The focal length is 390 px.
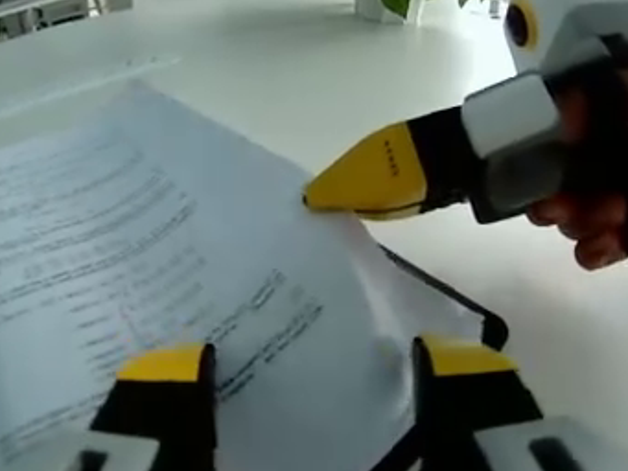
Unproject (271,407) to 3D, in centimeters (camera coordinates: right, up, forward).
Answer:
(-1.3, -5.6, 11.6)

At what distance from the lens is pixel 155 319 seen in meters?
0.136

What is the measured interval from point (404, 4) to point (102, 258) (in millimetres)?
594

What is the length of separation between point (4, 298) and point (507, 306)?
0.731 feet

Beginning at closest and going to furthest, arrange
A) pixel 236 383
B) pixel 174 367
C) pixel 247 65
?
pixel 174 367 → pixel 236 383 → pixel 247 65

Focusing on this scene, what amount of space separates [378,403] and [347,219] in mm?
72

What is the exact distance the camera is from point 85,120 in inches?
11.24

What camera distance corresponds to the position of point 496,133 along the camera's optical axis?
0.112 meters

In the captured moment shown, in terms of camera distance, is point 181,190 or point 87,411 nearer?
point 87,411

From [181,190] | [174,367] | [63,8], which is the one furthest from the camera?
[63,8]

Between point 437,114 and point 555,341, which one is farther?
point 555,341

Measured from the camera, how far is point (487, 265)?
7.14 inches

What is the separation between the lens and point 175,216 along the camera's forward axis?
0.607 ft

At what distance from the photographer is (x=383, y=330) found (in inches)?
5.22

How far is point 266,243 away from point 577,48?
158 mm

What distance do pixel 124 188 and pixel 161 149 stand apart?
44mm

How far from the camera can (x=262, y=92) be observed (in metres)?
0.338

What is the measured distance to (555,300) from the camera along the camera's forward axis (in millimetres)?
162

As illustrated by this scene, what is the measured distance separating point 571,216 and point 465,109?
0.075m

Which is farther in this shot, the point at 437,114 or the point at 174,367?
the point at 437,114

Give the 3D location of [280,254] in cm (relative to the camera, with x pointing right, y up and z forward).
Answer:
(-1.3, -0.8, 15.7)

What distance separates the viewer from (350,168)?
0.450ft

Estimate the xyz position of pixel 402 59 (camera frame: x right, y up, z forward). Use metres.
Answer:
(0.113, 0.219, 0.444)
